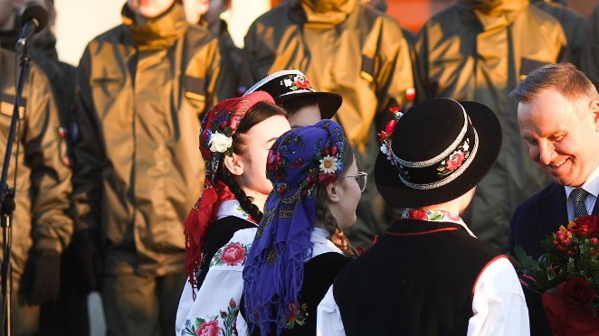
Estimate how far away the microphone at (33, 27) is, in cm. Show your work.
Opposite edges: (31, 2), (23, 52)
Physical span across the view ≈ 23.9 cm
Span in pixels = √((31 − 23)² + (52 − 2)²) = 51 px
Focal length ≈ 2240 px
Depth = focal length × physical span ÷ span in pixels = 2240 × 23.9 ÷ 51 = 1049.7 cm
